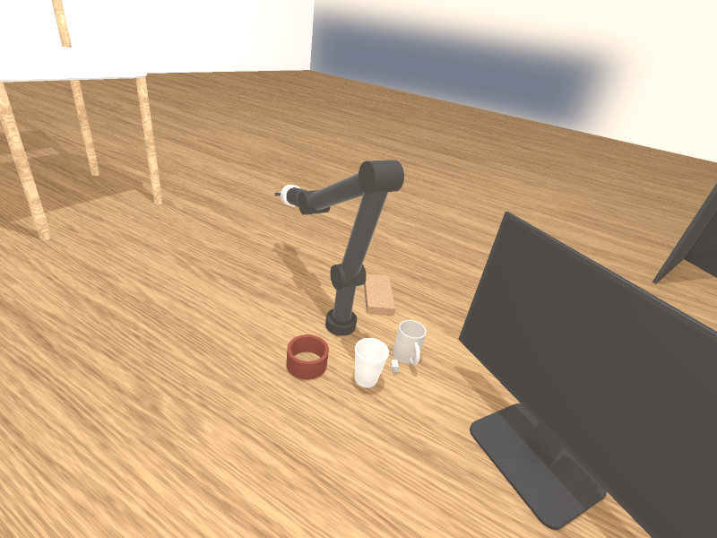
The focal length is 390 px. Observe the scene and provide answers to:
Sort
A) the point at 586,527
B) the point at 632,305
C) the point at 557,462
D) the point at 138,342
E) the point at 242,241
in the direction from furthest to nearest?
the point at 242,241 > the point at 138,342 > the point at 557,462 > the point at 586,527 > the point at 632,305

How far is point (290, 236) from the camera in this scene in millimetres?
1389

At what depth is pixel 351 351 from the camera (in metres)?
0.945

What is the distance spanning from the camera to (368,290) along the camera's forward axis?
1.127 metres

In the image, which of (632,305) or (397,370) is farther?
(397,370)

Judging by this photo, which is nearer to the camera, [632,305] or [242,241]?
[632,305]

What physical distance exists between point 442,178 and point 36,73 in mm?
1764

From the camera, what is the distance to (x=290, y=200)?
1.094 metres

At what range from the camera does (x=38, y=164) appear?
1.604 metres

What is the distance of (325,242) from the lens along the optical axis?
1.386 meters

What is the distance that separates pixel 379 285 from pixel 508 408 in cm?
47.7

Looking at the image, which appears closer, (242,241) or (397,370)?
(397,370)

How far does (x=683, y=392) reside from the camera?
520 millimetres

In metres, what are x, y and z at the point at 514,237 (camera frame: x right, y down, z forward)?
(0.290, -0.059, 0.724)

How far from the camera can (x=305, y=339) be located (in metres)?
0.901

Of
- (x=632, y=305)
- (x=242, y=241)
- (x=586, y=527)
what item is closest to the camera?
(x=632, y=305)

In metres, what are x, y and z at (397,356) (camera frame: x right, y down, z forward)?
(0.094, 0.210, 0.939)

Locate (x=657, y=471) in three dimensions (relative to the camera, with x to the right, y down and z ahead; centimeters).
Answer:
(43.1, 29.1, 56.2)

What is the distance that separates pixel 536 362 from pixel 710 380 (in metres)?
0.259

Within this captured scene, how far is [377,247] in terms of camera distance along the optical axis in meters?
1.412

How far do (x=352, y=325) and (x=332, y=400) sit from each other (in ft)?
0.706

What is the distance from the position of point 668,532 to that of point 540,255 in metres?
0.437

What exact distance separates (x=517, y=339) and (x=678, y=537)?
0.347m
